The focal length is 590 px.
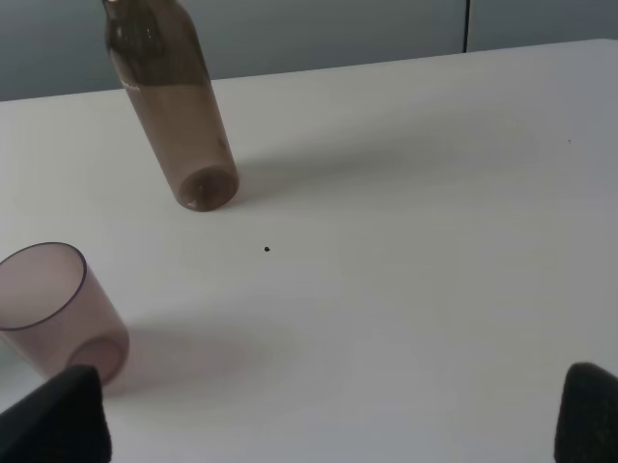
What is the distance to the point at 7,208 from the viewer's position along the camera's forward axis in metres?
0.548

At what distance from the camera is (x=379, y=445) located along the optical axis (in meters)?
0.347

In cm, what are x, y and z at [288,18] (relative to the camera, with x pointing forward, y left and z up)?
(75.2, 2.9, 27.2)

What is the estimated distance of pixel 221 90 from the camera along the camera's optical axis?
65.0cm

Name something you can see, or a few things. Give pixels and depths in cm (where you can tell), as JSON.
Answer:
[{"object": "bottle", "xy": [175, 110], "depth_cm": 44.3}, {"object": "pinkish cup", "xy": [57, 307]}]

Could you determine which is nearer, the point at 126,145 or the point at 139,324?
the point at 139,324

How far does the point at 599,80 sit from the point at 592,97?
3.2cm

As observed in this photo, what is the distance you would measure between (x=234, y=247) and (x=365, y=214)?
0.368ft

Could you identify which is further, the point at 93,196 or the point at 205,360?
the point at 93,196

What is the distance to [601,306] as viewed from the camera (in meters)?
0.402

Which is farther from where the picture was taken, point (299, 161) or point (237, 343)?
point (299, 161)

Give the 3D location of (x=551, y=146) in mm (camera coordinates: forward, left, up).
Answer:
(524, -213, 77)

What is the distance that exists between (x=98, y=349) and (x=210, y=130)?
193mm

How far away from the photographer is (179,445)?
1.188 ft

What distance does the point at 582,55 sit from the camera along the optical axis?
2.027ft

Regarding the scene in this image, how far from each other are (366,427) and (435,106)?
0.345 metres

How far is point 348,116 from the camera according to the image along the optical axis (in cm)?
59.1

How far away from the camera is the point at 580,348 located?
37.9 cm
